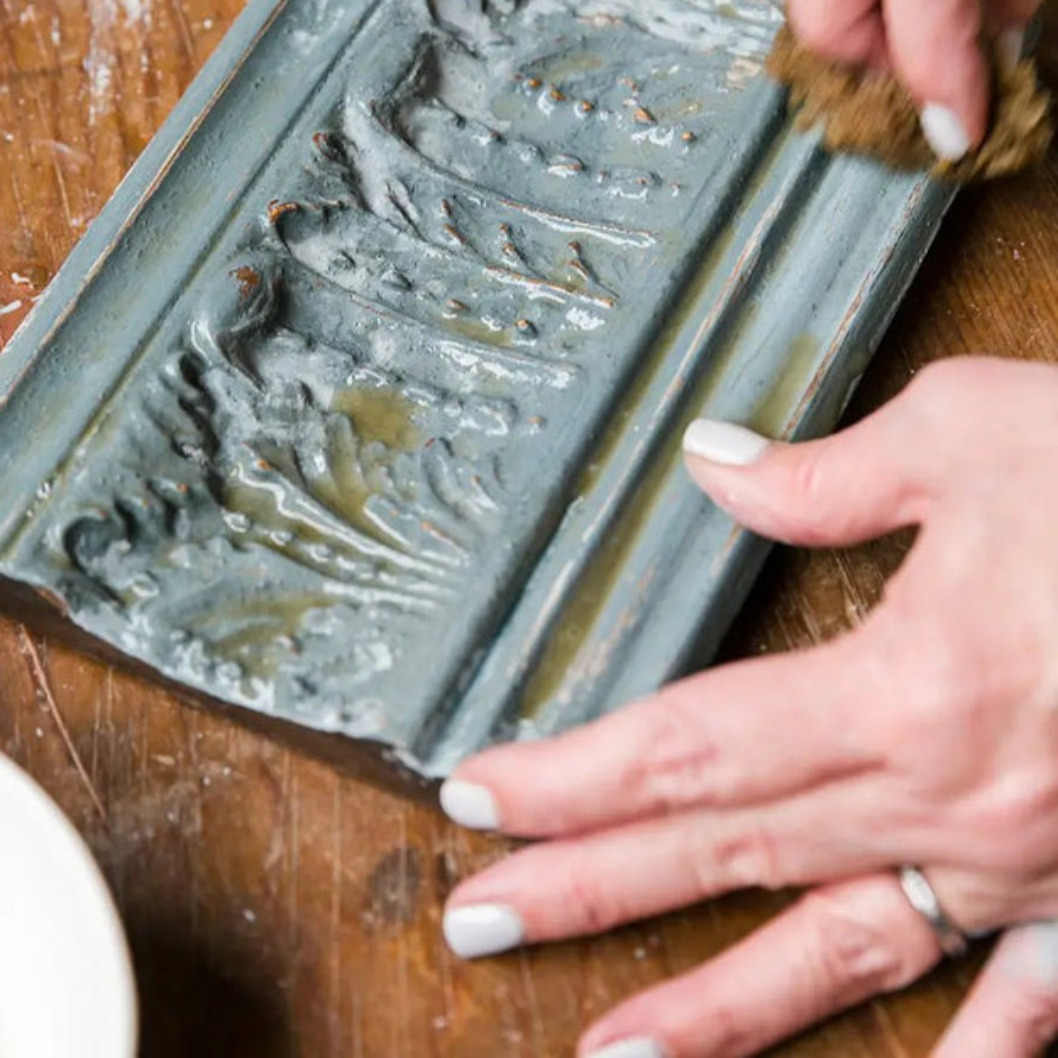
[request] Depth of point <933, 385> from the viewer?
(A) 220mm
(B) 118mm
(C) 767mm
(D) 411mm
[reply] D
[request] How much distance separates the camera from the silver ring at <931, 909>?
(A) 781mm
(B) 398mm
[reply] B
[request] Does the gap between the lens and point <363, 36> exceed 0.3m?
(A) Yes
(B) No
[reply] A
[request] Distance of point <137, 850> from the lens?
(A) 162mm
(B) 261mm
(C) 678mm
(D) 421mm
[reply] D
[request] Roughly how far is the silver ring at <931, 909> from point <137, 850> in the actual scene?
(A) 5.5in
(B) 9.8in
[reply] A
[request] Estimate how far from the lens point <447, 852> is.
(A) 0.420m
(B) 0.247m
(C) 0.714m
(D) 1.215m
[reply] A
